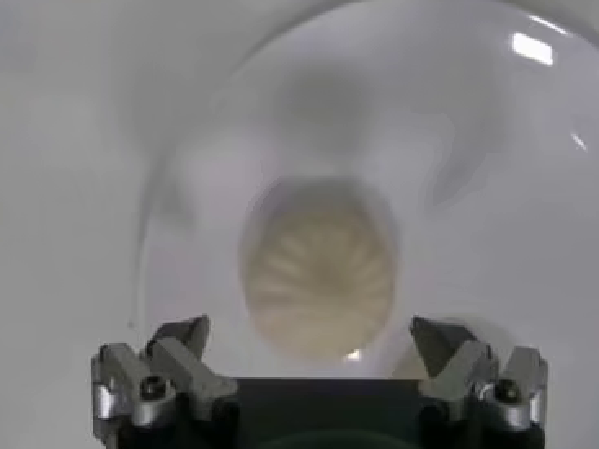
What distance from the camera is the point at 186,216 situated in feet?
0.914

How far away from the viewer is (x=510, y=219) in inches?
11.85

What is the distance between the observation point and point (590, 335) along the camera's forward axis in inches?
11.92

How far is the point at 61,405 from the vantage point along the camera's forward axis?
11.29 inches

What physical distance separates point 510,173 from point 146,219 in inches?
7.97

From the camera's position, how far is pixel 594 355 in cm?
30.3

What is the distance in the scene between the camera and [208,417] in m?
0.145

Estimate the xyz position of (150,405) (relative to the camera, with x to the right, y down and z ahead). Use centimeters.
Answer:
(-3.9, 4.7, 14.0)

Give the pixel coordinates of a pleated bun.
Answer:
(320, 283)

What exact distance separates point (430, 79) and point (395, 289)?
0.379ft

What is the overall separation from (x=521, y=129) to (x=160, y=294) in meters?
0.215

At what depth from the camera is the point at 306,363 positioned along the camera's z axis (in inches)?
11.62

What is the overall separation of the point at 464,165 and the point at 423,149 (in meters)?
0.025

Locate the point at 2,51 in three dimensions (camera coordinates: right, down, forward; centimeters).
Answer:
(-16.2, -9.4, 28.1)

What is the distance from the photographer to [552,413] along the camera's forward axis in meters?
0.306
